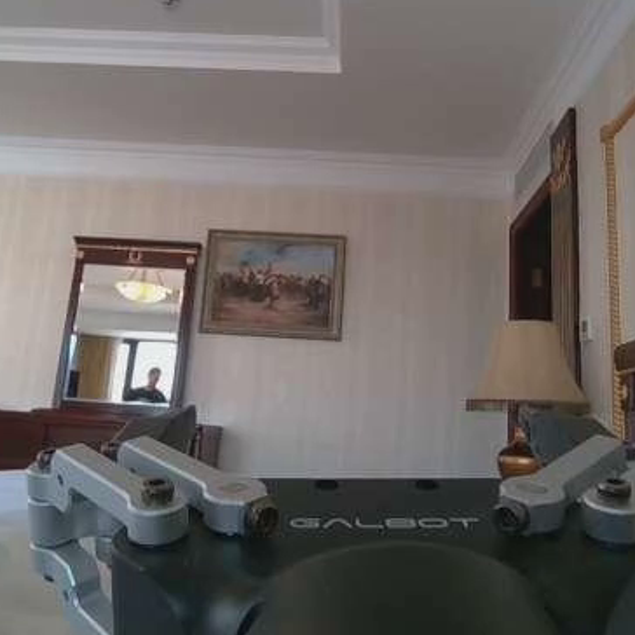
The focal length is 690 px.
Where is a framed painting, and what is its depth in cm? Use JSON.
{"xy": [271, 283], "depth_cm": 387.3}
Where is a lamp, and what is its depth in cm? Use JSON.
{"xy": [527, 372], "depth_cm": 235.6}
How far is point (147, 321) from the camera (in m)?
3.811
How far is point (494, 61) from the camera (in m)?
2.967
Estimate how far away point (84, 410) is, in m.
3.696
